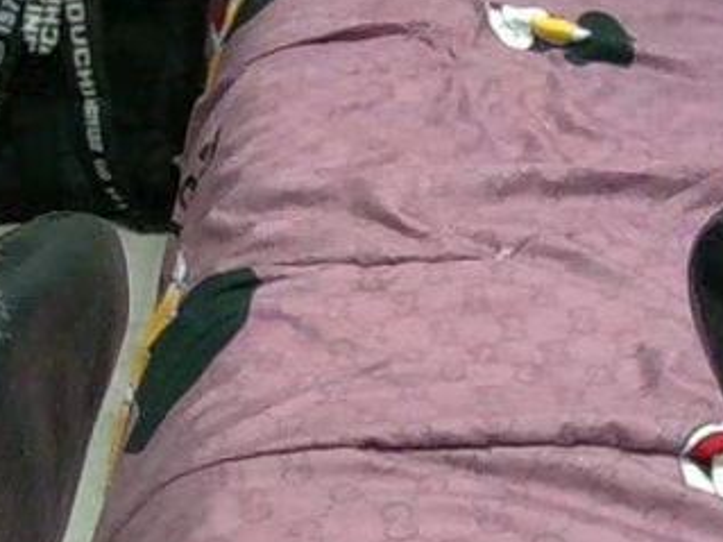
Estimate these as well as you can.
Can you tell how far point [196, 359] is from the camera in millimetres? Leave out the unit.
=> 443
What is the depth value of point [3, 357] in millimetres? Leave out the unit.
=> 70
Distance from camera: which is greater, point [87, 232] or point [526, 205]?
=> point [526, 205]
Estimate, in the real 3D scene, the distance from point [613, 302] to point [526, 205]. Answer in millimetres. Leave out the unit.
=> 90
